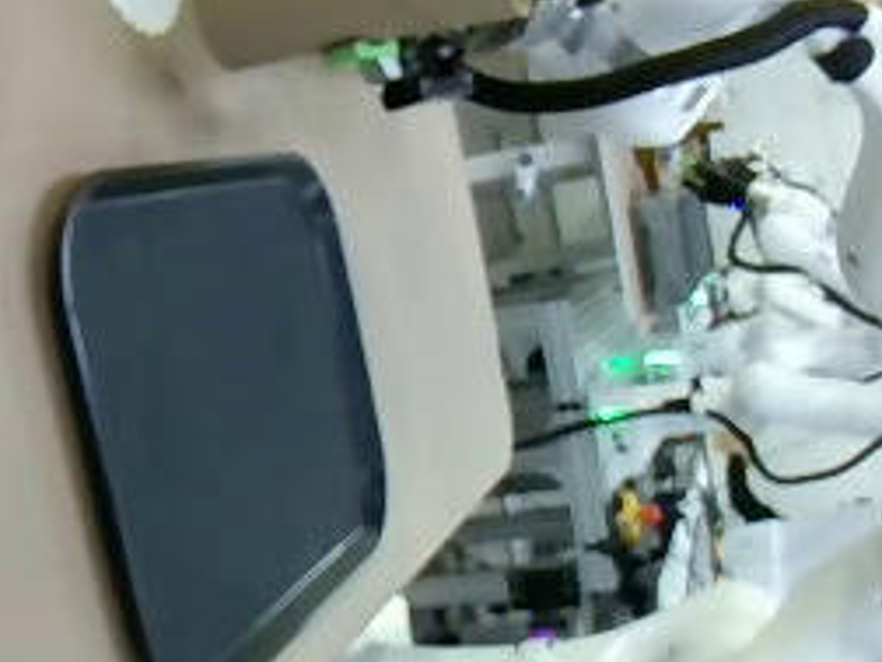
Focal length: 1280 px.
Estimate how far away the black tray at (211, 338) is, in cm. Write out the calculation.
True span ≈ 26.2 cm
Edges: (173, 167), (278, 649)
Span in the image = √((278 − 173)² + (649 − 167)²) = 493 px
Distance = focal length × true span ÷ span in the image = 1280 × 26.2 ÷ 493 = 68.0 cm
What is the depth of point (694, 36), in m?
0.729
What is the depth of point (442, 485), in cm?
102.1
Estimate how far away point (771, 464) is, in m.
2.470
